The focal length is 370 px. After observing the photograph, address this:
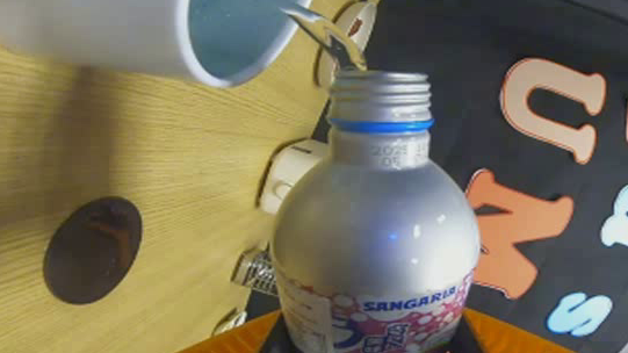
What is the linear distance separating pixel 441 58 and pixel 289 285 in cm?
79.5

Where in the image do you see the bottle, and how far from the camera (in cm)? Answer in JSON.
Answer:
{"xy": [376, 236], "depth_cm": 9.6}

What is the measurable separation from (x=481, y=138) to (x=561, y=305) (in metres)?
0.546

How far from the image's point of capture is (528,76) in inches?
27.91

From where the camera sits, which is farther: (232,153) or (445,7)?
(445,7)

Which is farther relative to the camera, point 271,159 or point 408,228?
point 271,159

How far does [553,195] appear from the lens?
0.727 meters

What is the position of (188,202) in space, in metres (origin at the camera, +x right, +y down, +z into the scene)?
(-0.121, 0.028, 0.343)

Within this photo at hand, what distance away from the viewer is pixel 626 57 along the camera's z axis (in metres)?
0.660

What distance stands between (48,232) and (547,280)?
37.81 inches

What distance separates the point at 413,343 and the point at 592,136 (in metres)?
0.858

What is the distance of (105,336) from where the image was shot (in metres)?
0.257

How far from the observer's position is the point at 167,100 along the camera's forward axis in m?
0.248

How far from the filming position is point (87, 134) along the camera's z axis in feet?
0.605

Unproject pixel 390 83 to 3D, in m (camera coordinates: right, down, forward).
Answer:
(0.019, -0.028, 0.093)

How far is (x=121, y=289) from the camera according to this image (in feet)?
0.888

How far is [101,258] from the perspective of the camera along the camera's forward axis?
9.20 inches
